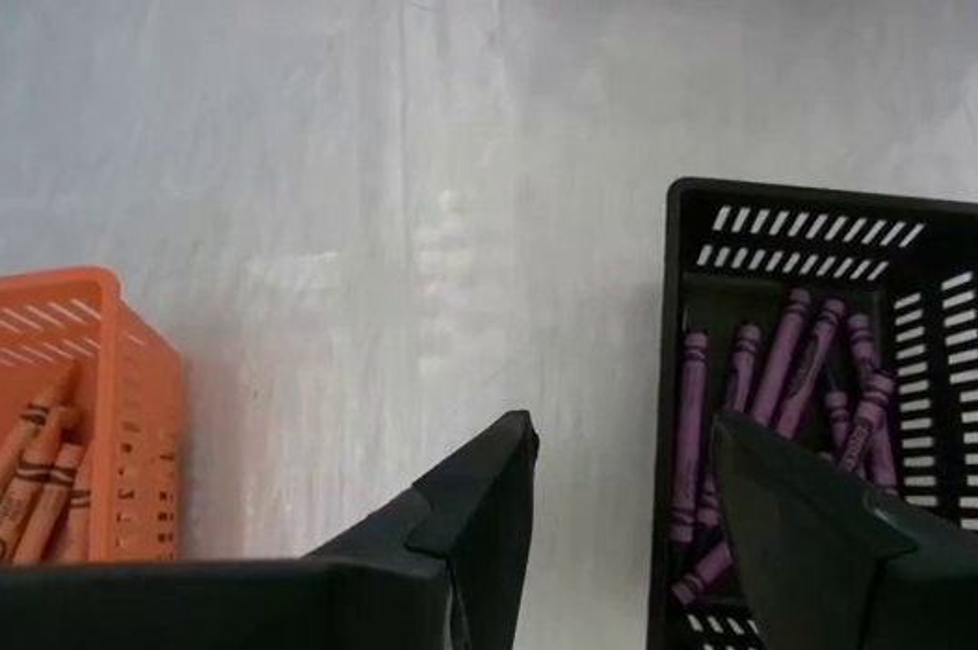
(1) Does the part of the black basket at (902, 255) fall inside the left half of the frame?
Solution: no
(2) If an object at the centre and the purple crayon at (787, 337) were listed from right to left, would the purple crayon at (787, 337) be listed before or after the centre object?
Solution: before
